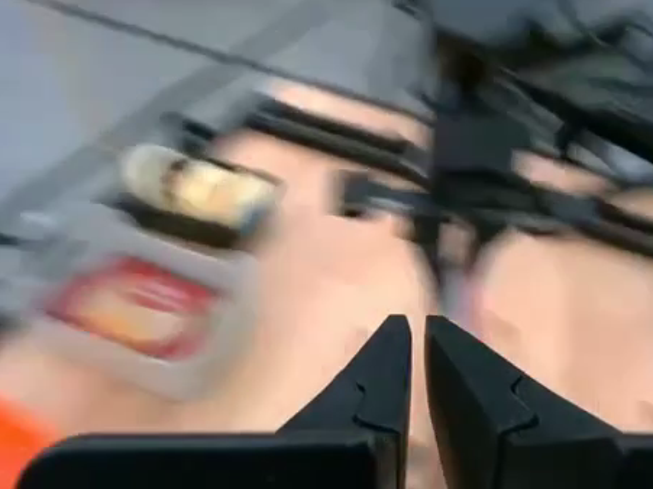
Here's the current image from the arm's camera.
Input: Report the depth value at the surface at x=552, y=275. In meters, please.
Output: About 0.598 m.
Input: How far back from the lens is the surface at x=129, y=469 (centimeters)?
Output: About 3.7 cm.
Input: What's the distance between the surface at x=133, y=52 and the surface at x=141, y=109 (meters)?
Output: About 0.672 m.
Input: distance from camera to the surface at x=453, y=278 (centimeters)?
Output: About 31.2 cm.
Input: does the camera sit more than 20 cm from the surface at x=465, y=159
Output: Yep.
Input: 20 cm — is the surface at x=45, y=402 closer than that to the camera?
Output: Nope.
